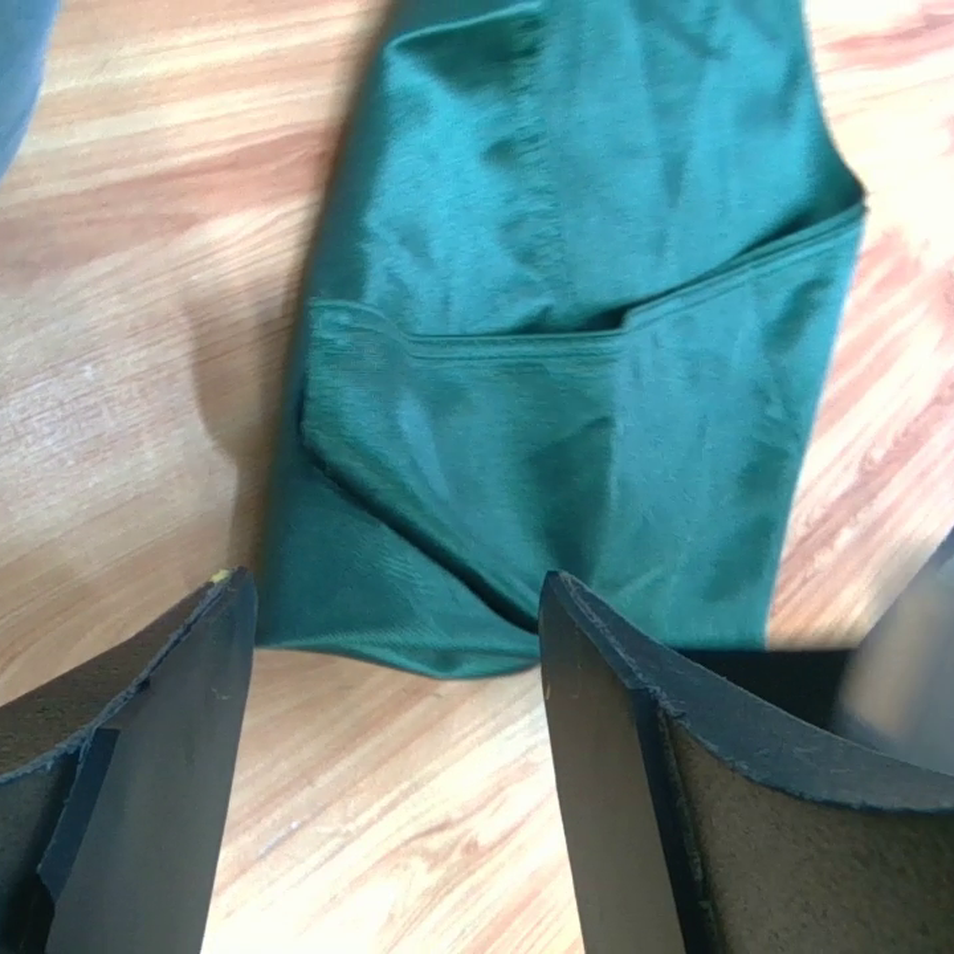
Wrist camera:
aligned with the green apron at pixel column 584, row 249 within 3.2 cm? No.
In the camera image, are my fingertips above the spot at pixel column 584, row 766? Yes.
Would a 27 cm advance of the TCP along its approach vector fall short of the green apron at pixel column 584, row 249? No.
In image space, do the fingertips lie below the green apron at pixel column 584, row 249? Yes.
